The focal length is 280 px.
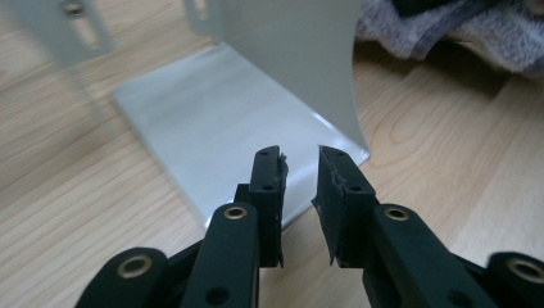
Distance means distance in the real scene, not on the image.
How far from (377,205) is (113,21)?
0.831 ft

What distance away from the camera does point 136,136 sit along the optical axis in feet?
0.50

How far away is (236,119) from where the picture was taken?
160mm

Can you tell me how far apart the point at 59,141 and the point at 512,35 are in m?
0.25

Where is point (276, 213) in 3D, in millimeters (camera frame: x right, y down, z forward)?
(1, 16, 75)

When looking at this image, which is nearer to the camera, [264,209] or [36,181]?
[264,209]

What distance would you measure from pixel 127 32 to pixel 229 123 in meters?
0.13

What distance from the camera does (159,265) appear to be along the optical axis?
0.185 feet

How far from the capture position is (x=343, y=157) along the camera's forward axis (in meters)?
0.09

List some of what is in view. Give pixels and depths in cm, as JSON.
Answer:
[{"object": "towel", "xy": [463, 31], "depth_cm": 15.7}, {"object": "plate", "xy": [212, 122], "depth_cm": 15.9}]

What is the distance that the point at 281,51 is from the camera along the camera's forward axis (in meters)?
0.16

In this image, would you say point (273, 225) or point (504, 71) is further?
point (504, 71)

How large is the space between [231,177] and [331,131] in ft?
0.20

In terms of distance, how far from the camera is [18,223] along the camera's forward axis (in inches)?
4.81

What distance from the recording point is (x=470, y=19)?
0.495ft

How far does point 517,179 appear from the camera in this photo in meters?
0.14

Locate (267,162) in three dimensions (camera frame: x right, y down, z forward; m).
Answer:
(-0.002, 0.002, 0.088)
